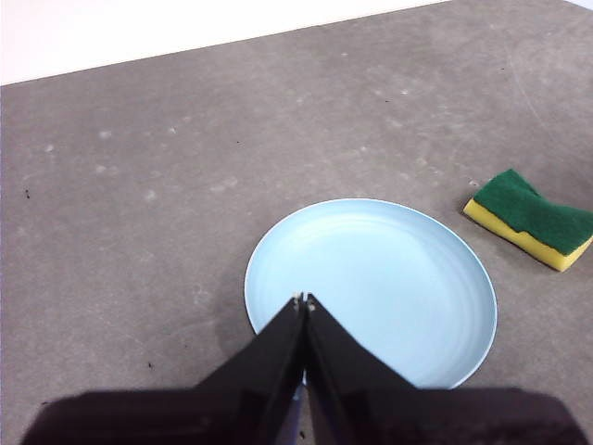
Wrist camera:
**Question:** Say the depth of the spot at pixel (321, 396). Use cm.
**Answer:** 9.3 centimetres from the camera.

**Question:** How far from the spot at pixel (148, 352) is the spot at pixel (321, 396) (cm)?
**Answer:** Best guess: 26.8 centimetres.

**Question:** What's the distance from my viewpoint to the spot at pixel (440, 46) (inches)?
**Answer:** Estimated at 29.1 inches.

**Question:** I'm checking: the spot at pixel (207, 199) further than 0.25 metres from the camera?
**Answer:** yes

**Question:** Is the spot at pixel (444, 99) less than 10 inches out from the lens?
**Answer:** no

